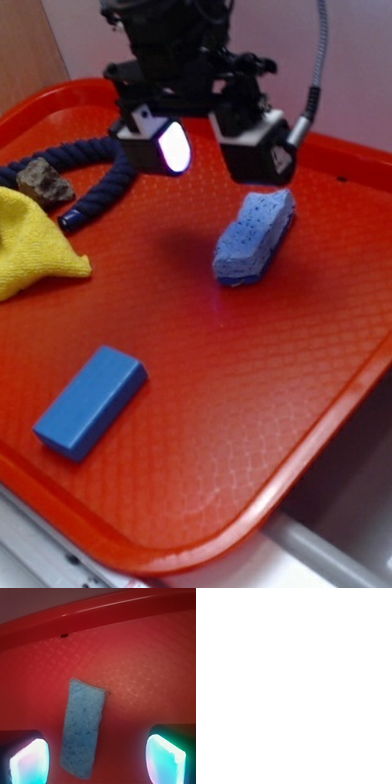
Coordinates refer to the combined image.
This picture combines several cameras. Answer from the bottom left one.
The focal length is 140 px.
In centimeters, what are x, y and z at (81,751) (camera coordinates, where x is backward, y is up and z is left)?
(-10.7, -5.3, 1.4)

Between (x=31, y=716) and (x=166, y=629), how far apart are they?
14.2cm

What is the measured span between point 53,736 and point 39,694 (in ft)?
0.133

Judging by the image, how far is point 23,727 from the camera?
0.121 metres

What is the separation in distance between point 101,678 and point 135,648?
0.126 feet

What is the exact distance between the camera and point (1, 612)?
0.130m

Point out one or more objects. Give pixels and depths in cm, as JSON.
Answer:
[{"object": "blue sponge", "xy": [82, 731], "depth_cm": 10.7}]

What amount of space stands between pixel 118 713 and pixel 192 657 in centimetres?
7.9

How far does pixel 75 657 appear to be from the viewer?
12.0cm

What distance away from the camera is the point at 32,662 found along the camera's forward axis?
0.404ft

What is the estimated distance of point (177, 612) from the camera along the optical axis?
0.378 feet

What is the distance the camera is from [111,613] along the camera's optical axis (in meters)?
0.116

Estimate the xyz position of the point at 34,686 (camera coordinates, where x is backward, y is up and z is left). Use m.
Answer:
(-0.122, 0.000, 0.059)

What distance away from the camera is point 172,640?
114 millimetres

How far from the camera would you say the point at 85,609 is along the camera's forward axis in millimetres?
114
